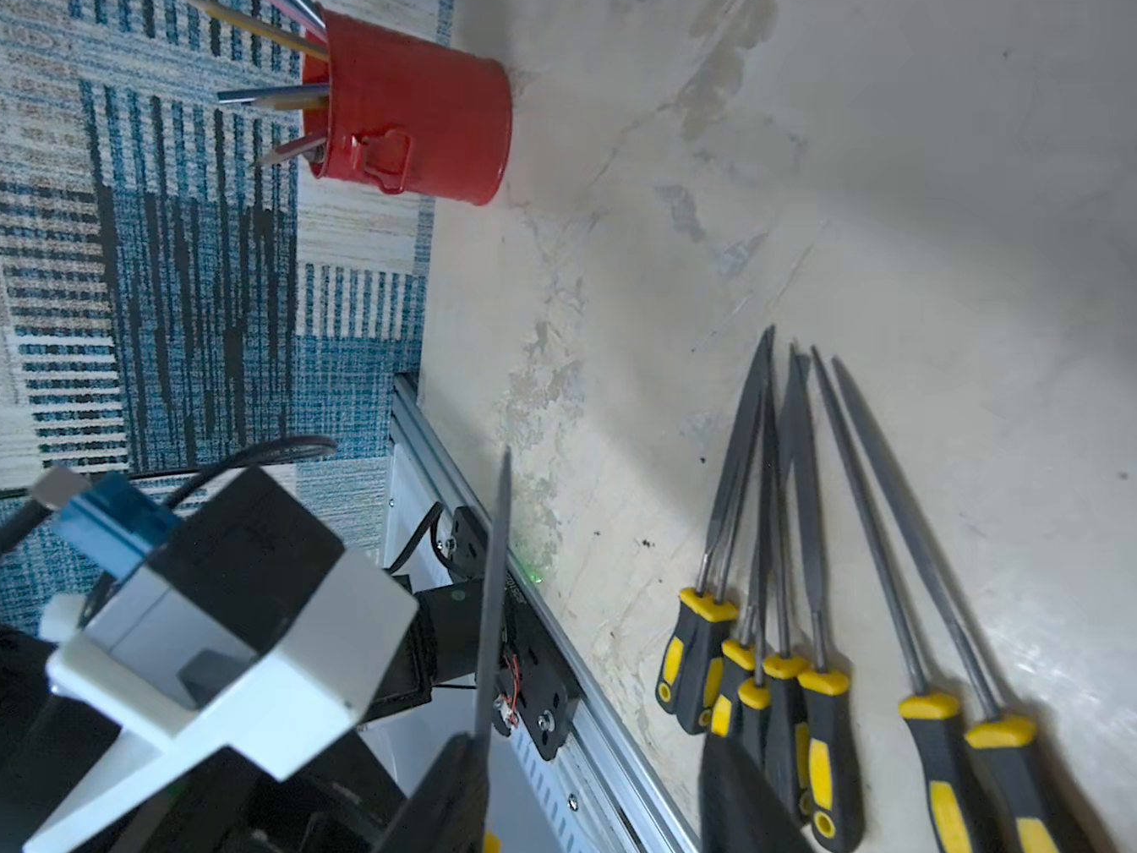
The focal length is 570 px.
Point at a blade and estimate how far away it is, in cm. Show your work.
Pixel: (744, 430)
Edge pixels: (715, 548), (770, 326)
Span in the image = √((770 − 715)² + (548 − 326)²) = 229 px
True span ≈ 9.7 cm
Distance = focal length × true span ÷ span in the image = 570 × 9.7 ÷ 229 = 24.1 cm
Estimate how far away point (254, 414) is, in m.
0.593
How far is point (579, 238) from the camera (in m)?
0.338
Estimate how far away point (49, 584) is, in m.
0.563
